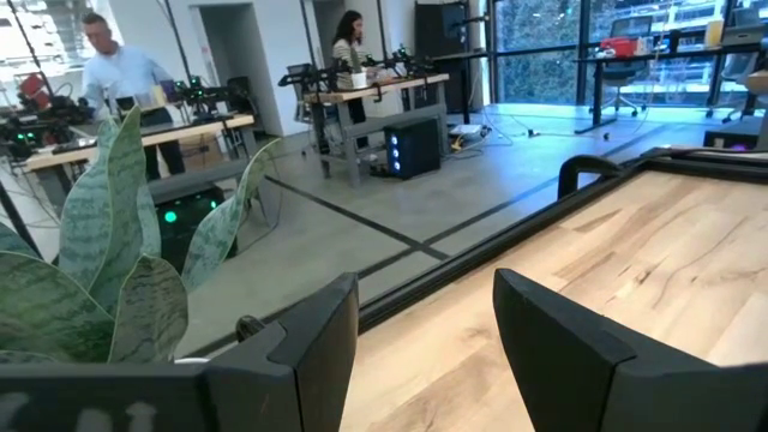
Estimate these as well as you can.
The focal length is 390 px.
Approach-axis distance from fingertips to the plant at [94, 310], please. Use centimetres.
4.9 centimetres

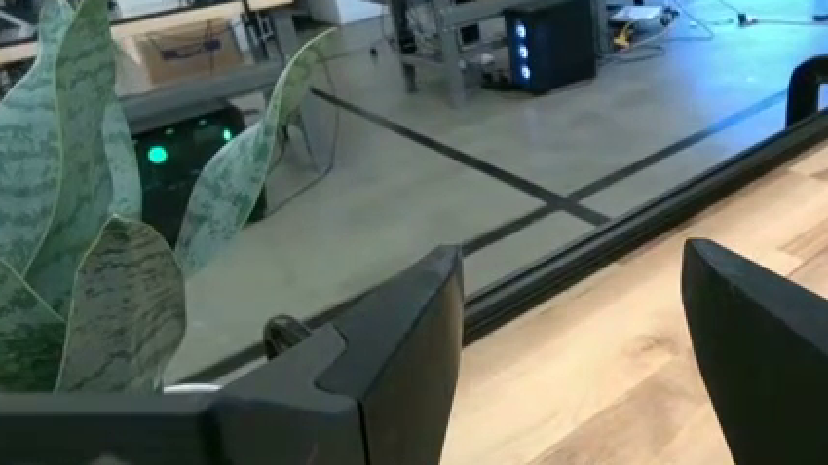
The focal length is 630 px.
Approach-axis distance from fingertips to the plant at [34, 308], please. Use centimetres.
4.9 centimetres

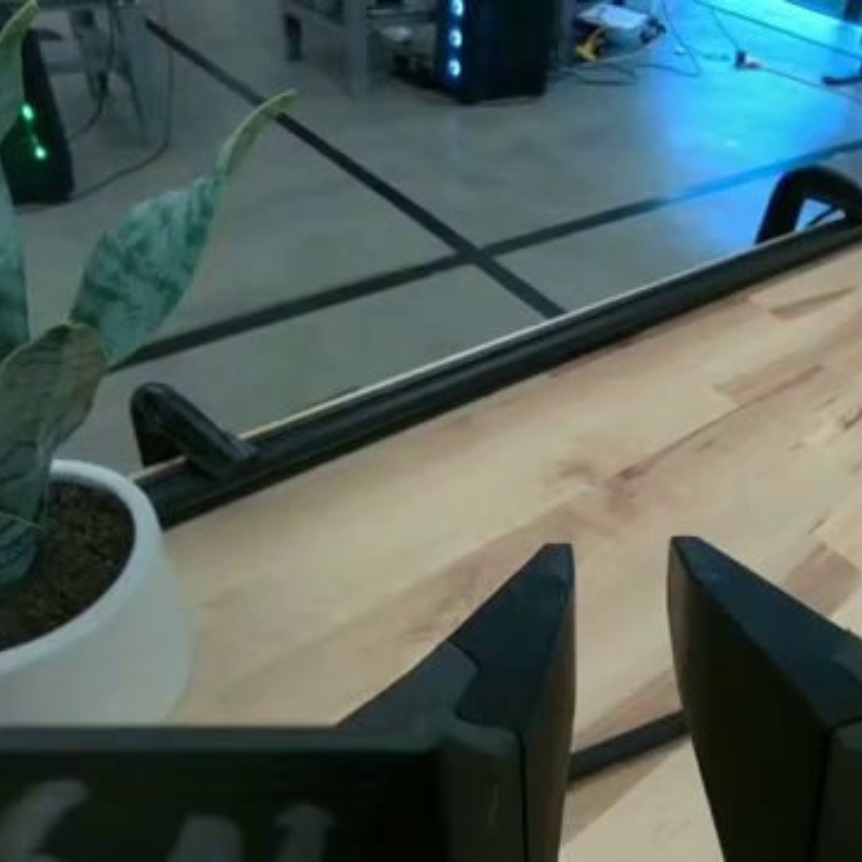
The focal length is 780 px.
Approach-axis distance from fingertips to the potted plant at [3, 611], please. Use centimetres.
11.5 centimetres

